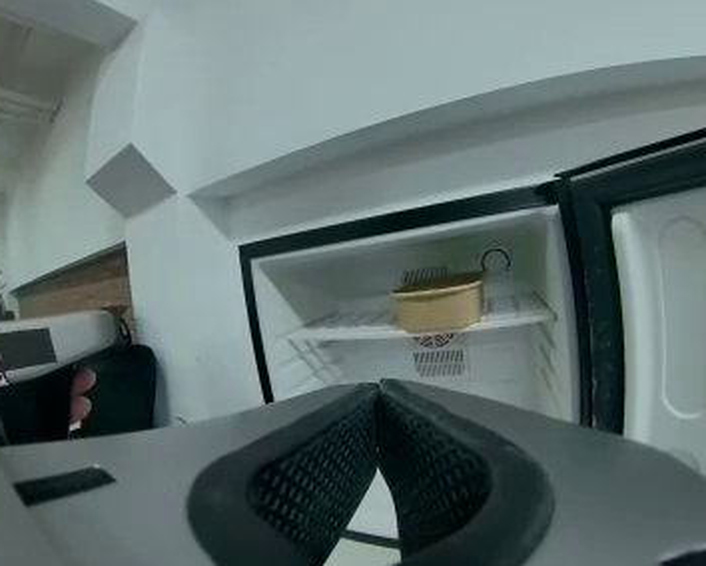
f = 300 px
(1) From the camera, how far is pixel (290,425)?
A. 84 millimeters B. 45 millimeters
Solution: A
(2) What's the camera's distance to pixel (627,405)?
A. 181 millimeters B. 44 millimeters C. 89 millimeters D. 22 millimeters
Solution: A
(3) How far does the camera sit from pixel (395,202)?
A. 754 millimeters B. 379 millimeters
Solution: A
(4) Looking at this photo, would you say pixel (587,170) is nearer to the camera than pixel (509,369)?
A. No B. Yes
Solution: B
